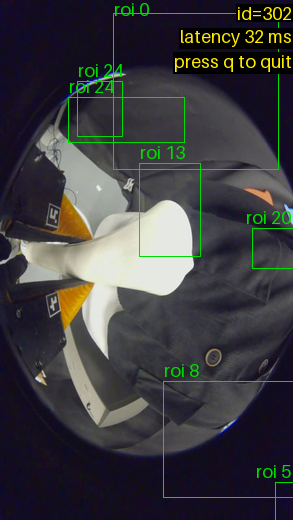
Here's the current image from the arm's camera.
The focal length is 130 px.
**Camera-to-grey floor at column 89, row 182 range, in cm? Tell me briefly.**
About 87.3cm.

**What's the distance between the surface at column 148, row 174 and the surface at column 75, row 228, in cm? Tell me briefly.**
approx 108.0cm

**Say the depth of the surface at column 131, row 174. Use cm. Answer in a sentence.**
The surface at column 131, row 174 sits about 99.4cm away.

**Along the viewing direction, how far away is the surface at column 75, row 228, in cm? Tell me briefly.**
About 9.8cm from the camera.

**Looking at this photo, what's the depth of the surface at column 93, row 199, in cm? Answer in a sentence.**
The depth is 92.1cm.

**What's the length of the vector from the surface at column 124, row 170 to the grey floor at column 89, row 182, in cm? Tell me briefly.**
39.1cm or so.

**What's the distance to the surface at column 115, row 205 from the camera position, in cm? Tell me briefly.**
Estimated at 108.0cm.

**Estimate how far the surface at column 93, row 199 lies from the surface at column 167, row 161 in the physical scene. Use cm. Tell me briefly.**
Straight line: 74.0cm.

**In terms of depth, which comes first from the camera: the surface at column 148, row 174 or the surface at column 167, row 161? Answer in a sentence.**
I'd say the surface at column 167, row 161.

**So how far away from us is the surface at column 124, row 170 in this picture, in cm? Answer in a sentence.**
That's 99.5cm.

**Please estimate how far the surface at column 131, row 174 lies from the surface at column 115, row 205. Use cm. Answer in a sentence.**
It comes to 35.0cm.

